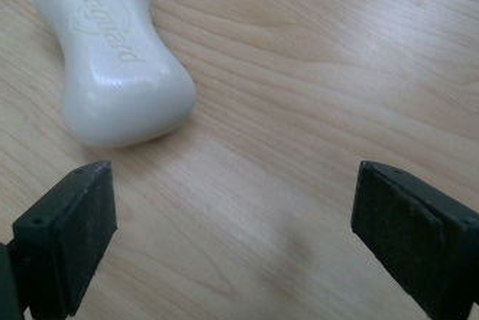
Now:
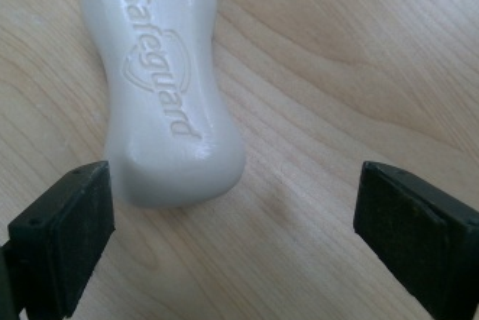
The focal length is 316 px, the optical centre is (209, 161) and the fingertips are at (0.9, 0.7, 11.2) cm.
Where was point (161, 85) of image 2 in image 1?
[105, 30]
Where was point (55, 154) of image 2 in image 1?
[20, 131]
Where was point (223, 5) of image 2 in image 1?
[158, 1]
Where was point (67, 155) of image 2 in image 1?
[31, 130]
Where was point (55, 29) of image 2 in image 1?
[16, 37]
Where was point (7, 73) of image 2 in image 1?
out of view
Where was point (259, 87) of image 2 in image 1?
[202, 52]
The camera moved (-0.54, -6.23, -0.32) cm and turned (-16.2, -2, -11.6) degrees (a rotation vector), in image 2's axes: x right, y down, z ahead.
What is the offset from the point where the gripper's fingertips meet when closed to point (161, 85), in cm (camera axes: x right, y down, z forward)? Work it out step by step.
Match in image 1: (105, 30)
Lens distortion: small
Corrected for the turn = (105, 30) rotated by (16.2, 2, 11.6) degrees = (142, -112)
Parallax in y = -112 - 85 = -197 px
Pixels from centre = -112 - 161 = -273 px
Depth = (focal length * move down - pixels from centre * move ahead) / parallax = (316 * (-6.23) - (-273) * (-0.32)) / (-197) = (-1968.68 - 87.36) / (-197) = -2056.04 / (-197) = 10.4 cm
Right of the camera = (x - centre x) * depth / focal length = (161 - 209) * 10.4 / 316 = -1.6 cm
Down from the camera = (y - centre y) * depth / focal length = (85 - 161) * 10.4 / 316 = -2.5 cm
Offset = (right, down, depth) - fingertips = (-1.6, -2.5, 10.4) - (0.9, 0.7, 11.2) = (-2.5, -3.2, -0.8) cm
Would the fingertips close on that exact spot? no
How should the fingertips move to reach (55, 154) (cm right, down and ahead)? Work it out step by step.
Match in image 1: (20, 131)
Lens distortion: small
Corrected for the turn = (20, 131) rotated by (16.2, 2, 11.6) degrees = (39, -2)
Parallax in y = -2 - 154 = -156 px
Pixels from centre = -2 - 161 = -163 px
Depth = (focal length * move down - pixels from centre * move ahead) / parallax = (316 * (-6.23) - (-163) * (-0.32)) / (-156) = (-1968.68 - 52.16) / (-156) = -2020.84 / (-156) = 13.0 cm
Right of the camera = (x - centre x) * depth / focal length = (55 - 209) * 13.0 / 316 = -6.3 cm
Down from the camera = (y - centre y) * depth / focal length = (154 - 161) * 13.0 / 316 = -0.3 cm
Offset = (right, down, depth) - fingertips = (-6.3, -0.3, 13.0) - (0.9, 0.7, 11.2) = (-7.2, -1.0, 1.8) cm
Would the fingertips close on that exact spot? no
